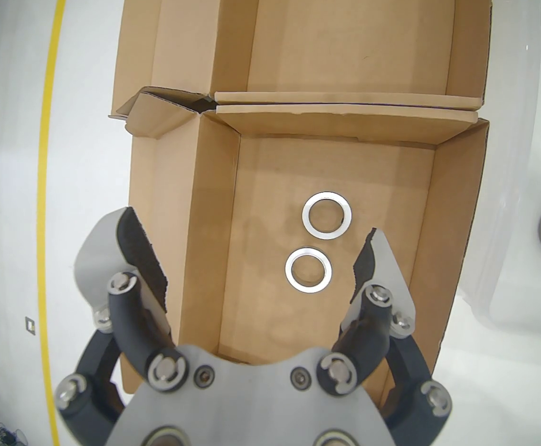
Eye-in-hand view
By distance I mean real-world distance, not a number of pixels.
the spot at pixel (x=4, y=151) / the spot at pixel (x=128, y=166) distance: 120.6 cm
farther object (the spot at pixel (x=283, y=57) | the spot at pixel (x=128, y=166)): The spot at pixel (x=128, y=166)
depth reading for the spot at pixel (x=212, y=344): 28.9 cm
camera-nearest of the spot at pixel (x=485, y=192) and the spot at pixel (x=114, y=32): The spot at pixel (x=485, y=192)
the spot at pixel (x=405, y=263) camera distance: 23.7 cm
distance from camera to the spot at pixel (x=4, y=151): 136.3 cm
